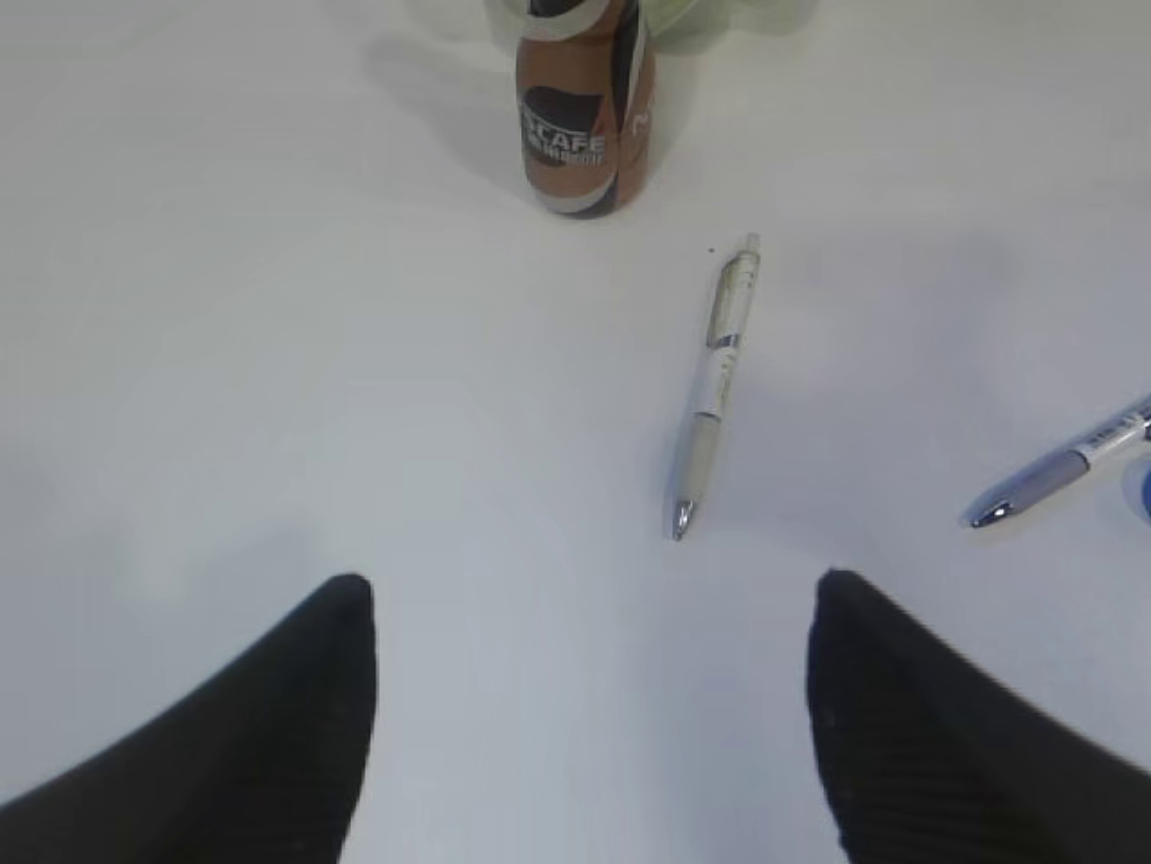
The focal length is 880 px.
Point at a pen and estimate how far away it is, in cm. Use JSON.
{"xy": [738, 283], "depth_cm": 39.6}
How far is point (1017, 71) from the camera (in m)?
0.45
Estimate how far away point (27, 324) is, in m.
0.40
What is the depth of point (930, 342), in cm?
39.4
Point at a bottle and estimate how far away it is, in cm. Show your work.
Location: (585, 63)
Edge pixels: (520, 108), (650, 108)
Size in the image = 650 - 520 = 130 px
Physical size: about 5.3 cm
Depth = focal length * physical size / size in the image = 880 * 5.3 / 130 = 35.9 cm
